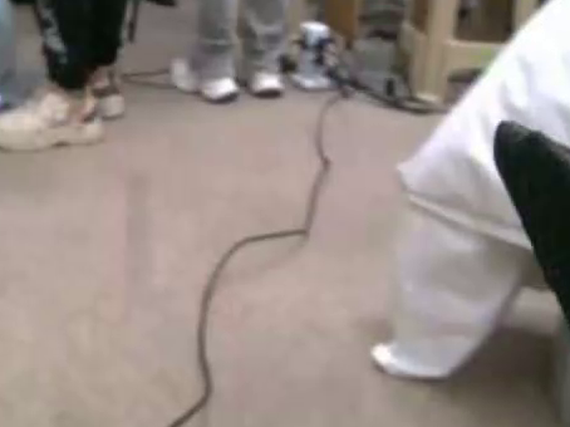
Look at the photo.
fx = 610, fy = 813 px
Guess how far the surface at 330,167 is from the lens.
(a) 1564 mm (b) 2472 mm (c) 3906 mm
a
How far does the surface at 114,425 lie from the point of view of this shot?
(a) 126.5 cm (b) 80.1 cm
b
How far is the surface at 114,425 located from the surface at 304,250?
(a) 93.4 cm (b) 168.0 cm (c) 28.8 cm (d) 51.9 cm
d
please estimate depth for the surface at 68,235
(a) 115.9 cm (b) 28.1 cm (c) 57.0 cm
a
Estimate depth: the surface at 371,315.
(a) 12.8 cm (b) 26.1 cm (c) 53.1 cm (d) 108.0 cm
d
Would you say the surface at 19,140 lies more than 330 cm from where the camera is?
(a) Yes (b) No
b
